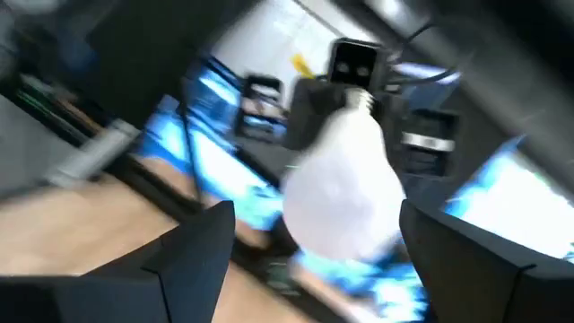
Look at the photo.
Give the straight-line distance between the bulb at pixel (360, 187) and the tool tip.
(A) 4.2 centimeters
(B) 1.4 centimeters
(C) 2.4 centimeters

(C) 2.4 centimeters

